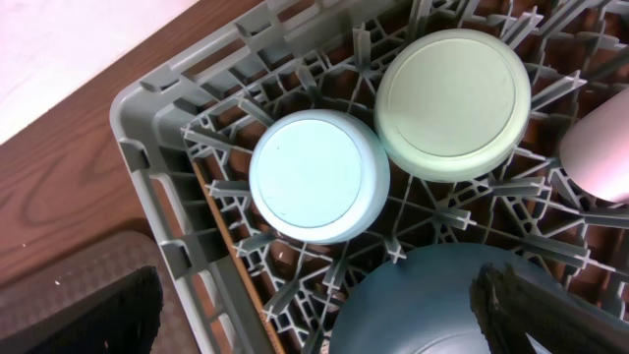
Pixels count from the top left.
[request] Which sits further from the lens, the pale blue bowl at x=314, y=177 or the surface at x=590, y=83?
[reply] the surface at x=590, y=83
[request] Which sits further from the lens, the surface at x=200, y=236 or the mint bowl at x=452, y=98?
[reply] the surface at x=200, y=236
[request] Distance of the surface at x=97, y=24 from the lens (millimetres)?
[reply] 335 mm
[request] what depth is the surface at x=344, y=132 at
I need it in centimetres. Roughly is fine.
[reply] 23 cm
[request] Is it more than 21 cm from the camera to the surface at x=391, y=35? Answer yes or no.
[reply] yes
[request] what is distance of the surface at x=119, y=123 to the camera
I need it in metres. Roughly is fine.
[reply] 0.27 m
